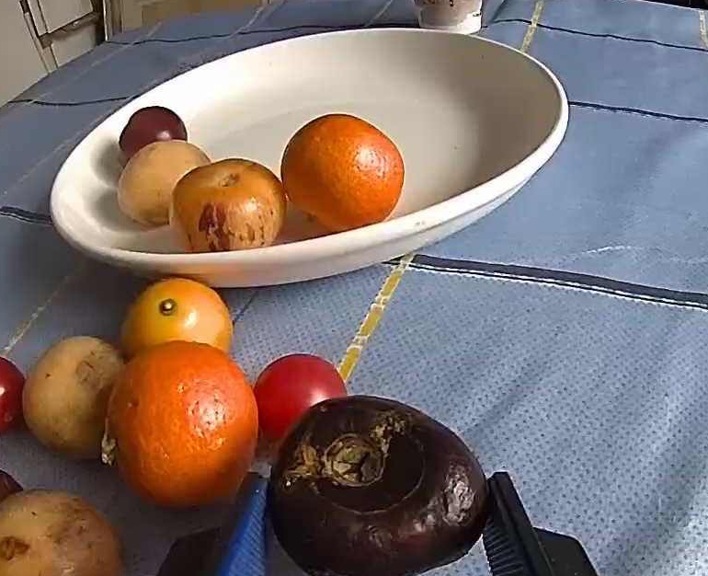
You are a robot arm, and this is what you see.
> Determine whether pixel (x=416, y=328) or pixel (x=679, y=414) is closer to the camera.
Pixel (x=679, y=414)
> Along the viewing direction, how far away is pixel (x=63, y=139)?
41.6 centimetres
> From where this photo was taken, how far away is pixel (x=238, y=283)?
19.4 centimetres
> Camera distance of pixel (x=366, y=177)?
19.7 centimetres
